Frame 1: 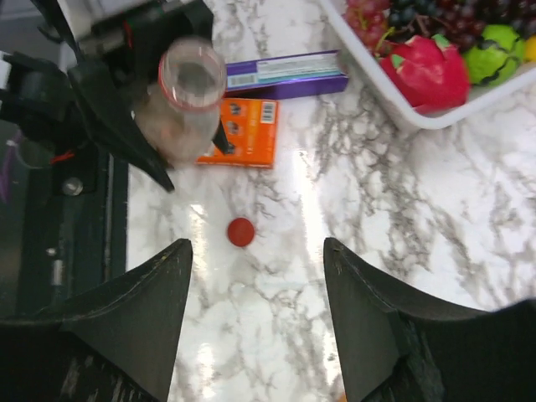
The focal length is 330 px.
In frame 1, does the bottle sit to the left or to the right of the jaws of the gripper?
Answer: left
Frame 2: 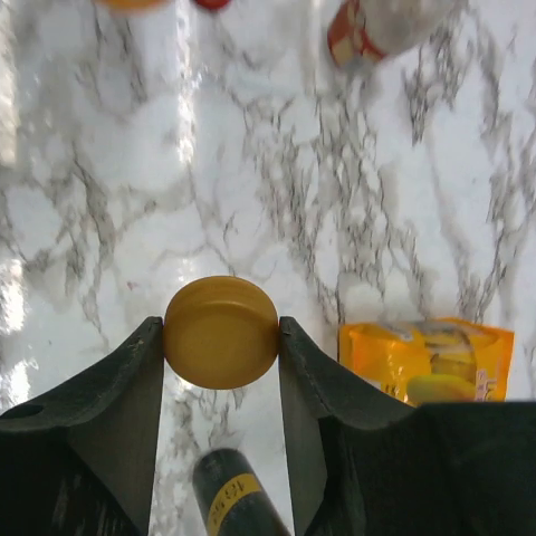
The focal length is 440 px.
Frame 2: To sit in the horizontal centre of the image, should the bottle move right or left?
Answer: left
